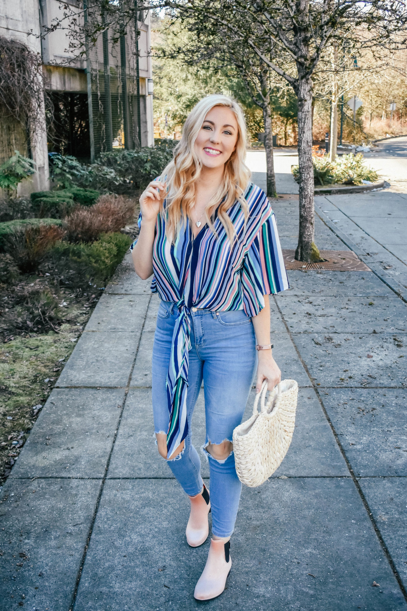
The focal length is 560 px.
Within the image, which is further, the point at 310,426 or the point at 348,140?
the point at 348,140

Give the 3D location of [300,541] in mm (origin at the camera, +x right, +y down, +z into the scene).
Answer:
(491, 1191, 2842)

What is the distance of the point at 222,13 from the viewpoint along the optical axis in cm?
729

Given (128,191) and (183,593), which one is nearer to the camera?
(183,593)

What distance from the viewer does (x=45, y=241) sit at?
7500 mm

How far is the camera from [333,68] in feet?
75.8

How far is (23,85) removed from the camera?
32.8 feet

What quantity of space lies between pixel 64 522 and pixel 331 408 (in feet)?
6.93

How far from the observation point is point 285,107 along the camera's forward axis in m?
41.7

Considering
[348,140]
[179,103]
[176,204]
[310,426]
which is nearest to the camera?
[176,204]

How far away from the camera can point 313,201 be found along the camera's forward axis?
815 cm

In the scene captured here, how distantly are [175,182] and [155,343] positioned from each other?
28.8 inches

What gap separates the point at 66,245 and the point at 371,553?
236 inches

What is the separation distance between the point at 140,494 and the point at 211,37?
474 inches

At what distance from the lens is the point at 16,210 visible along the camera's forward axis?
9.28m

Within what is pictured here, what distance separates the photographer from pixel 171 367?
2.41 m

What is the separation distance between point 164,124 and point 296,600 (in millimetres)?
42289

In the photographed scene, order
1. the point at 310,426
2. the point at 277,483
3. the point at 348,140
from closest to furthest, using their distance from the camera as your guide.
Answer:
1. the point at 277,483
2. the point at 310,426
3. the point at 348,140

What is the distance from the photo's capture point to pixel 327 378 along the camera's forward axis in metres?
4.68

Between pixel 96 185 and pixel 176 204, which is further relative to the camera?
pixel 96 185

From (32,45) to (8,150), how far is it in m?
2.10

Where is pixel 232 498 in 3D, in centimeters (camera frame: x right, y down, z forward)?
(13, 86, 252)

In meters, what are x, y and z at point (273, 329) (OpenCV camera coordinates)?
(0.73, 0.25, 5.84)
